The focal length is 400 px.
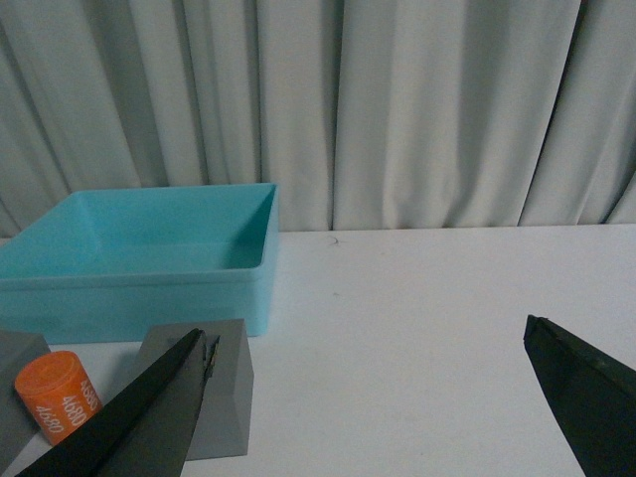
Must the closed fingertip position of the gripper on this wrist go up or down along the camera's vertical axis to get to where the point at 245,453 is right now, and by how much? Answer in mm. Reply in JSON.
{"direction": "down", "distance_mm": 163}

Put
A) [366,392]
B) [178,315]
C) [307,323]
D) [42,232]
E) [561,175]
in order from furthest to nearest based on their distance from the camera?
[561,175]
[42,232]
[307,323]
[178,315]
[366,392]

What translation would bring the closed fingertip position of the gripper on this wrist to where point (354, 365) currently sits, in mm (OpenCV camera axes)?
(31, 111, 334)

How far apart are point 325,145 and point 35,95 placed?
16.53 inches

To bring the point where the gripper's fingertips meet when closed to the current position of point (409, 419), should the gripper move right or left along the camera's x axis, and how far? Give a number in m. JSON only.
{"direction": "right", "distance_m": 0.079}

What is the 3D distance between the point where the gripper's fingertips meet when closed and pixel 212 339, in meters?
0.29

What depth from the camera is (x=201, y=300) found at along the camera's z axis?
0.43m

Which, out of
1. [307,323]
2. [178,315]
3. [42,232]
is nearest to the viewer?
[178,315]

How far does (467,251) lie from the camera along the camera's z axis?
0.63 m

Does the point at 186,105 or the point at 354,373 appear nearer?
the point at 354,373

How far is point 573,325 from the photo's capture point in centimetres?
48.1

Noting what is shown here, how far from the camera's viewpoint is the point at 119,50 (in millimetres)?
544

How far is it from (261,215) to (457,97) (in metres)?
0.35

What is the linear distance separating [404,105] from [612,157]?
1.154 ft

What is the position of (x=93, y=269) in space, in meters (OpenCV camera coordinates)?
(-0.343, 0.041, 0.601)

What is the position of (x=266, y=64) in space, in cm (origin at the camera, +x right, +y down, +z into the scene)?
(-6.9, -23.8, 52.3)

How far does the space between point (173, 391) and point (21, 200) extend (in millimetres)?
759

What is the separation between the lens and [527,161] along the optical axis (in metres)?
0.62

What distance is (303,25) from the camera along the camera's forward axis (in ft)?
1.68

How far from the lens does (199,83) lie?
542 mm

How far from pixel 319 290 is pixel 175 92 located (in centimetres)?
34.2

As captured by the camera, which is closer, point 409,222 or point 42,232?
point 42,232

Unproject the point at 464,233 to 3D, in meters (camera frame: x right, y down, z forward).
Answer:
(0.251, -0.018, 0.679)

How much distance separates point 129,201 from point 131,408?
618 millimetres

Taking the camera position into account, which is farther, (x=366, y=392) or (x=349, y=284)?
(x=349, y=284)

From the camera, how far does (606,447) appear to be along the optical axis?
0.08 m

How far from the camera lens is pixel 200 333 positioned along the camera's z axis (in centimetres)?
9.8
